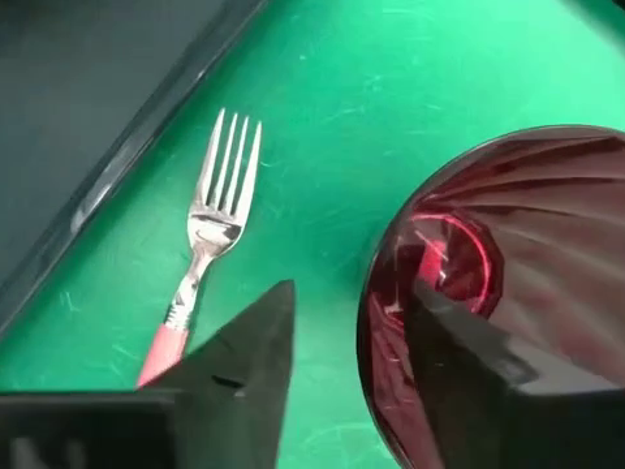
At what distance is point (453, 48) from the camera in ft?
0.642

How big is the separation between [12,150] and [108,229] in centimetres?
5.9

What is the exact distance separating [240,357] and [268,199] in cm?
13.8

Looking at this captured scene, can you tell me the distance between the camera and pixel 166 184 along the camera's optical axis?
199 mm

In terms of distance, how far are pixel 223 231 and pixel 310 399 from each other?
89 mm

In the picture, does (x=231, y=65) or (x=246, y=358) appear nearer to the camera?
(x=246, y=358)

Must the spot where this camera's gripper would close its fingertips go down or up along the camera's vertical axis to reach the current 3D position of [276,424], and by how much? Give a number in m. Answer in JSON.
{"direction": "down", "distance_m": 0.018}

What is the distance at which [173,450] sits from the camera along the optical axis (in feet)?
0.118

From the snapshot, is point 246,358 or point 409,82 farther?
point 409,82

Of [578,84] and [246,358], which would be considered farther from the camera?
[578,84]

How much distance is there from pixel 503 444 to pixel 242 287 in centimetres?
15.2

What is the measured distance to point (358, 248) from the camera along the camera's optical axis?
19.9 centimetres

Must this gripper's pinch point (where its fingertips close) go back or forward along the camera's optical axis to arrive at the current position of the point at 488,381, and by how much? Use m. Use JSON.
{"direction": "back", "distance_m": 0.045}

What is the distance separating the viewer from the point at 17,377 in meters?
0.203

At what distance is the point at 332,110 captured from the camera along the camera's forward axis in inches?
7.79

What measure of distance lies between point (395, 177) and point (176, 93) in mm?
109

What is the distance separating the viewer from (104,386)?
0.202 meters

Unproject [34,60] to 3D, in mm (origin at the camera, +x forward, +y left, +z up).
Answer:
(199, 131, 82)

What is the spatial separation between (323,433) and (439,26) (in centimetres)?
19.8

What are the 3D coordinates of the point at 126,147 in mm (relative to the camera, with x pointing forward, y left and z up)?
(198, 86, 40)

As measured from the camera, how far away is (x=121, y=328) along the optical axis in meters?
0.202

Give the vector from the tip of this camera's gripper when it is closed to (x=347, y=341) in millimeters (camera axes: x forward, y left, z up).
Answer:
(91, -4, -33)

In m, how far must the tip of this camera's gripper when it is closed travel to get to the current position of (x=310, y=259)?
0.092

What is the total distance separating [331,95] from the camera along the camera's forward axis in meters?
0.198

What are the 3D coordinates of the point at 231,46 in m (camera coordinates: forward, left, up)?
(0.194, 0.037, 0.086)
